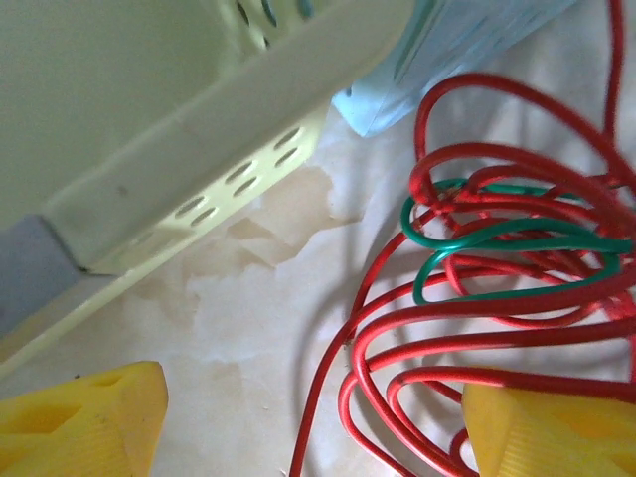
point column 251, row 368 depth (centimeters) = 12.8
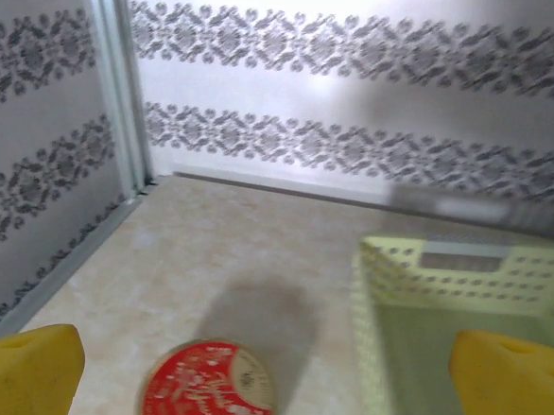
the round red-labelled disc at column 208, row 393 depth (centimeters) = 25.9
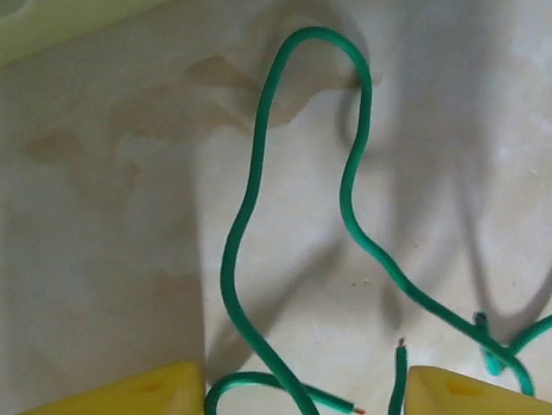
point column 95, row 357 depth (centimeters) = 9.2
